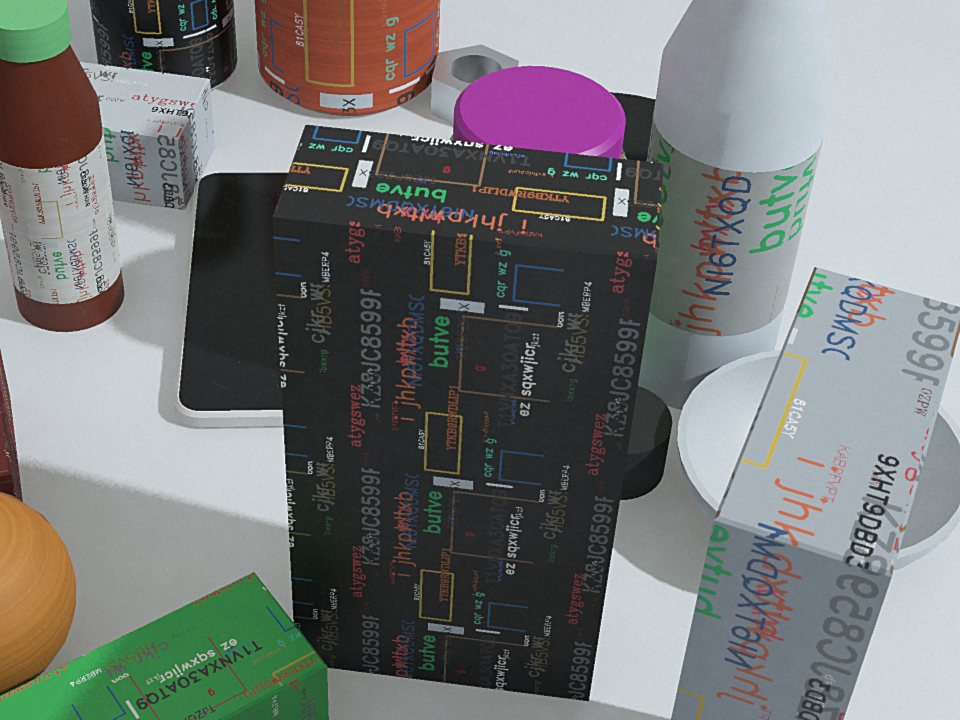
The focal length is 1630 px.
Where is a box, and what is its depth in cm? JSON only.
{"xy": [458, 400], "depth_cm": 44.5}
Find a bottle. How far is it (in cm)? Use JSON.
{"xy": [54, 175], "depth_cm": 59.7}
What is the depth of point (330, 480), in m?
0.47
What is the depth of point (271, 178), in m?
0.71
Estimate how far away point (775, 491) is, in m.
0.34
